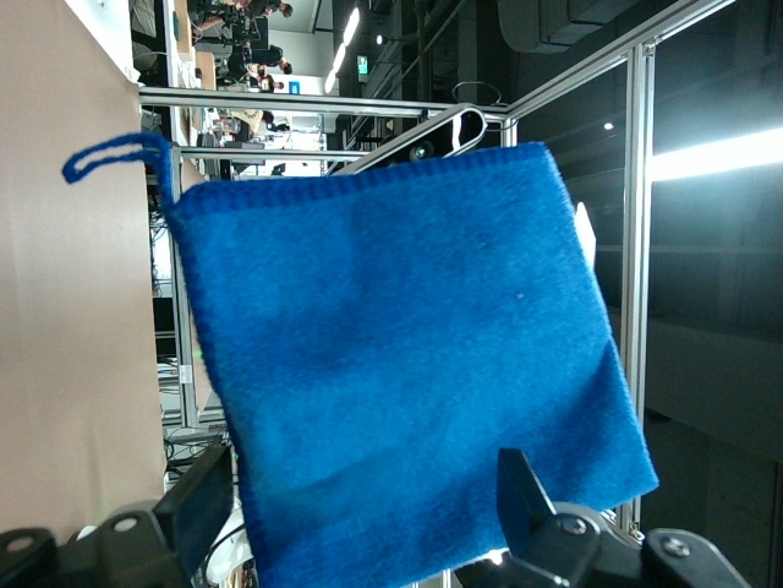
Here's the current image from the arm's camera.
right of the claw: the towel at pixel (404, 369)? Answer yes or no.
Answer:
Yes.
